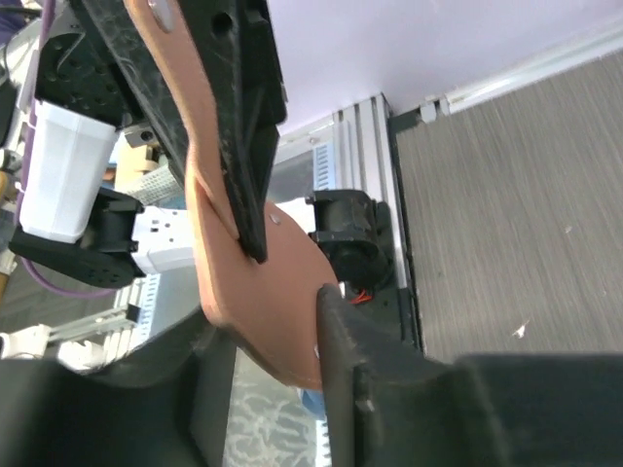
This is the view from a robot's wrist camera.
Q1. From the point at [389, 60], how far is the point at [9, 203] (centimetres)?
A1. Around 330.4 centimetres.

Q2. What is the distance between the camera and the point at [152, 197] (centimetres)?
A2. Around 81.8 centimetres.

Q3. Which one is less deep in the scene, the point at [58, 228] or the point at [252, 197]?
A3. The point at [252, 197].

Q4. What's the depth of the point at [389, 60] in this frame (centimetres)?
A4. Around 64.6 centimetres.

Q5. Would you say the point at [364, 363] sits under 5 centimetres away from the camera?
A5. No.

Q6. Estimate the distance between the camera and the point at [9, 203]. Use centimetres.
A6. Around 295.9 centimetres.

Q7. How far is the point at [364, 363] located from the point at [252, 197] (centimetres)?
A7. Around 8.0 centimetres.

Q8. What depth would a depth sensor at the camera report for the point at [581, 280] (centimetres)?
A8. Around 43.2 centimetres.

